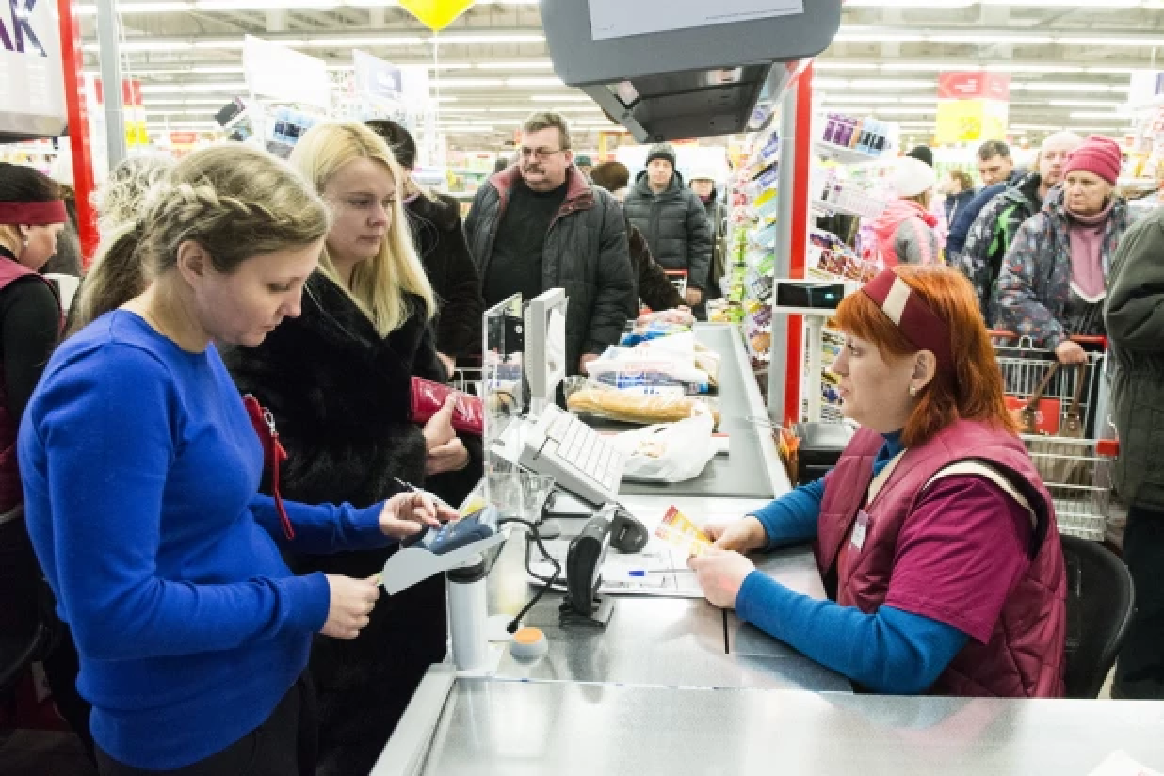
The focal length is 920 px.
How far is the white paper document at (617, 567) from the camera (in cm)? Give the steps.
Opposite edges: (530, 565), (692, 572)
Real size parallel to the image plane ≈ 32.2 cm
Size in the image = sqrt((692 - 530)^2 + (572 - 565)^2) = 162 px
Depth = focal length * real size / size in the image = 920 * 32.2 / 162 = 182.9 cm
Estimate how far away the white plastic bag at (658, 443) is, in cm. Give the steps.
Opposite edges: (623, 469), (716, 445)
Real size parallel to the image plane ≈ 25.1 cm
Size in the image = sqrt((716 - 623)^2 + (469 - 445)^2) = 96 px
Depth = focal length * real size / size in the image = 920 * 25.1 / 96 = 240.5 cm
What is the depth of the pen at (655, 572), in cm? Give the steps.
Opposite edges: (627, 573), (692, 573)
Real size parallel to the image plane ≈ 13.0 cm
Size in the image = 692 - 627 = 65 px
Depth = focal length * real size / size in the image = 920 * 13.0 / 65 = 184.0 cm
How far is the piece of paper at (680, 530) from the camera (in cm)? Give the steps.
Opposite edges: (666, 509), (710, 547)
Real size parallel to the image plane ≈ 11.6 cm
Size in the image = sqrt((710 - 666)^2 + (547 - 509)^2) = 58 px
Depth = focal length * real size / size in the image = 920 * 11.6 / 58 = 184.0 cm
